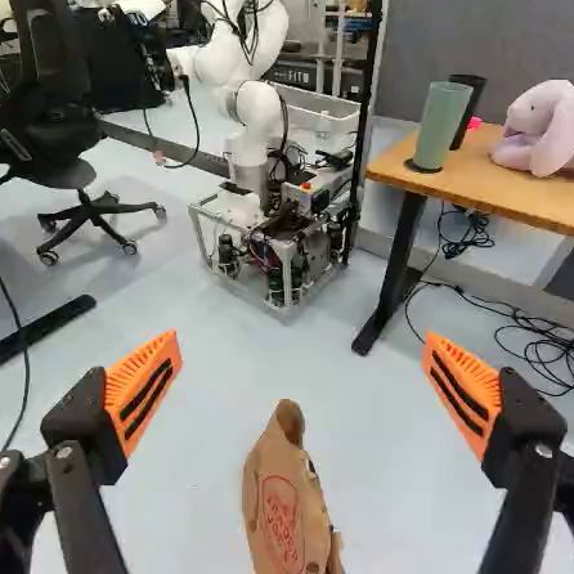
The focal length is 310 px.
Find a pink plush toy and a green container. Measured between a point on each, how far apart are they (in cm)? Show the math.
Pink plush toy: pixel (551, 135), depth ≈ 61.8 cm
Green container: pixel (448, 98), depth ≈ 60.9 cm
Gap in the image plane ≈ 22.9 cm
Depth gap = 61.8 - 60.9 = 0.9 cm
Total distance = √(gap in the image plane² + depth gap²) = √(22.9² + 0.9²) = 22.9 cm
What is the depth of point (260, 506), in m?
0.708
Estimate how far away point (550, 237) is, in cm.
112.0
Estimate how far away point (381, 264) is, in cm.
154.5
